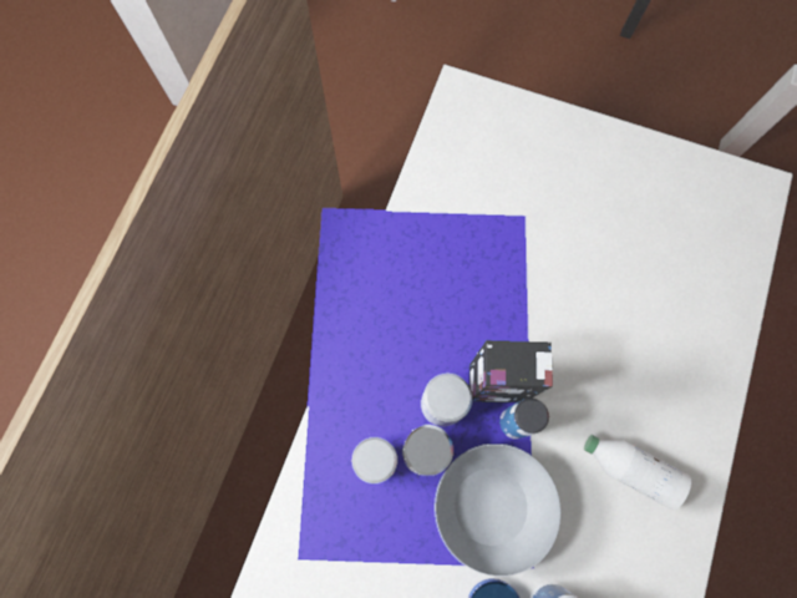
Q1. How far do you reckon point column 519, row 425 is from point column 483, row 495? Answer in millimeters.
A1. 169

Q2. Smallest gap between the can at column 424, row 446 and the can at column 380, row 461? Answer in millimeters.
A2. 12

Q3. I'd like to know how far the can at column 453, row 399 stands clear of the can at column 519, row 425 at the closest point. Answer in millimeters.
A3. 62

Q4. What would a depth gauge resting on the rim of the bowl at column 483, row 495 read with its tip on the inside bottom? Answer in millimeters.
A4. 65

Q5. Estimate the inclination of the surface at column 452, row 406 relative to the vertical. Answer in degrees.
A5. 90

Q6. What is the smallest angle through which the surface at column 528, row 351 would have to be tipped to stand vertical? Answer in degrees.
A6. 90

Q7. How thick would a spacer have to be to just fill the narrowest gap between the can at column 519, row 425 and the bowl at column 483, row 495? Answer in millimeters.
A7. 20

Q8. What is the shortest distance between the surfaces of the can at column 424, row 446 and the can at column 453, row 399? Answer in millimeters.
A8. 11

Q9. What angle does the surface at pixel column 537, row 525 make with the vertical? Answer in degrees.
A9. 41

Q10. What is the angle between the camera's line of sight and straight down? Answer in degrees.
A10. 16

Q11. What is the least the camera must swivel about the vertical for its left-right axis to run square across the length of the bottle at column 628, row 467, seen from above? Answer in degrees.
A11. 62

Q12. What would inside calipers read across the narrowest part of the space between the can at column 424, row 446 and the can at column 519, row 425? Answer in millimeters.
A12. 97

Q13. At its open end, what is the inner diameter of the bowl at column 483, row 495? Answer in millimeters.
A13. 189

